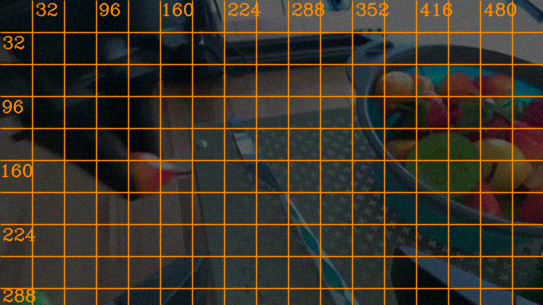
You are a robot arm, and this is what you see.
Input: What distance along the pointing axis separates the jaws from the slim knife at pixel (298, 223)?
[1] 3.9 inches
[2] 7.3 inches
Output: 2
